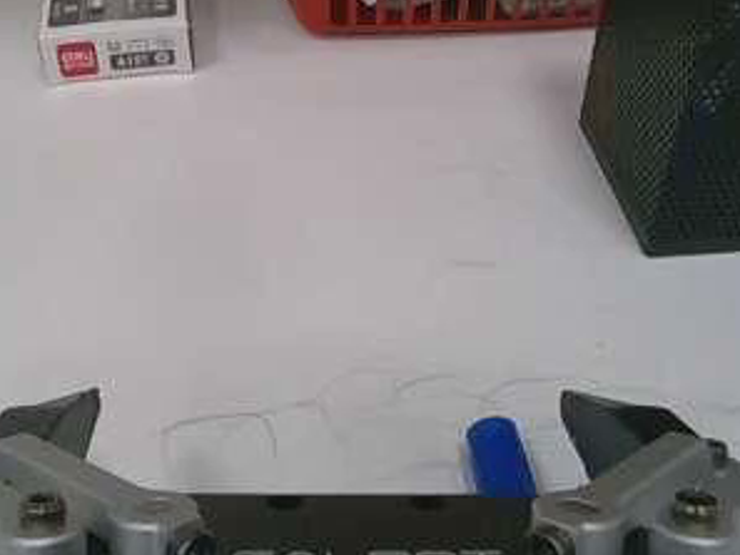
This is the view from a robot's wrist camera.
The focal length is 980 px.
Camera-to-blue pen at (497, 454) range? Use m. 0.236 m
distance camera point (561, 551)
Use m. 0.128 m
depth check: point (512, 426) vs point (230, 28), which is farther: Point (230, 28)
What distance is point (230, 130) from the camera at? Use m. 0.347 m
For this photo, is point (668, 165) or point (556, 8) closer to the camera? Point (668, 165)
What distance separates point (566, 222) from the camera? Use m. 0.316 m
